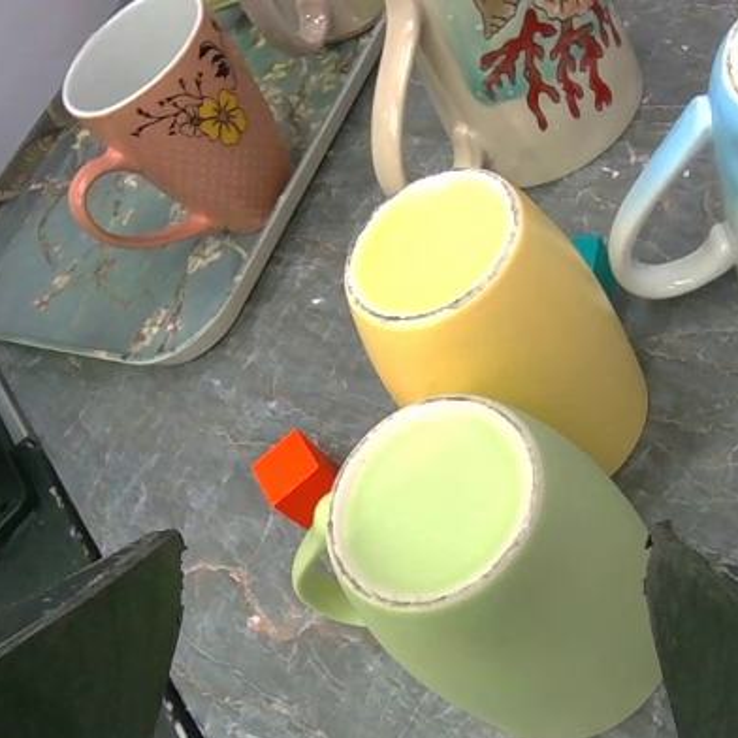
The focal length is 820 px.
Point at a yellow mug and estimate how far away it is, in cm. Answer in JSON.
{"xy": [477, 300], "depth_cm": 21.8}
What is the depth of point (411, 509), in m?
0.195
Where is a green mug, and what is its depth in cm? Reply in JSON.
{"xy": [473, 550], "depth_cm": 18.2}
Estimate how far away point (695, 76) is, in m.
0.359
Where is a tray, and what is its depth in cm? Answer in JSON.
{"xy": [34, 287], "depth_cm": 52.5}
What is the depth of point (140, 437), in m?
0.415
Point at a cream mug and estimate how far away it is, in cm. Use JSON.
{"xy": [528, 61], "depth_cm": 32.1}
